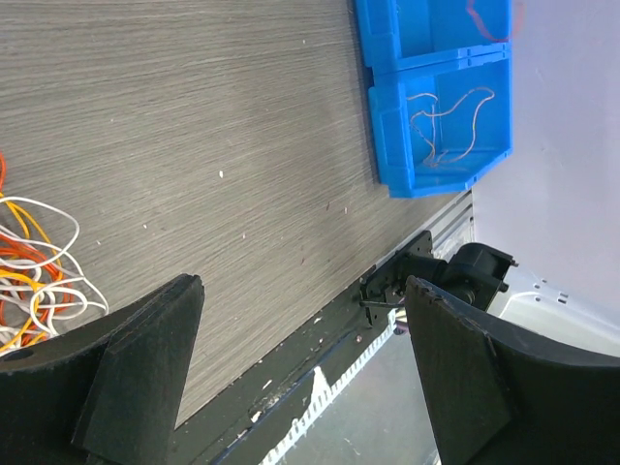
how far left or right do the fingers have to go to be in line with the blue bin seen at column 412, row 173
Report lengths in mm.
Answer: 131 to the right
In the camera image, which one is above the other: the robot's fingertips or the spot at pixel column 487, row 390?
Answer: the robot's fingertips
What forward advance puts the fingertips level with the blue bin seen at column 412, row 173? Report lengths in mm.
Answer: 277
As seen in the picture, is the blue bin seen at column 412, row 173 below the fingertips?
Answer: no
